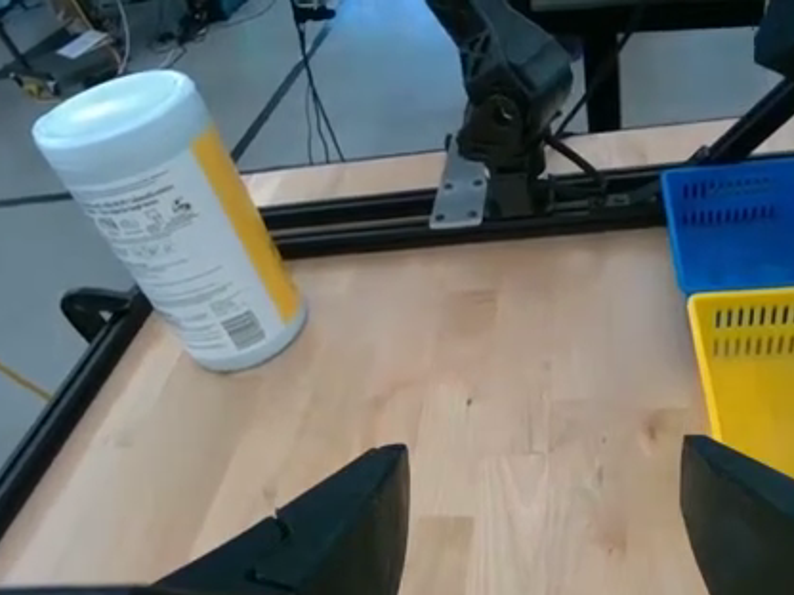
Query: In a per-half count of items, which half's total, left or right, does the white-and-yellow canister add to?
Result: left
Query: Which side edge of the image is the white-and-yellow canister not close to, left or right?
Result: right
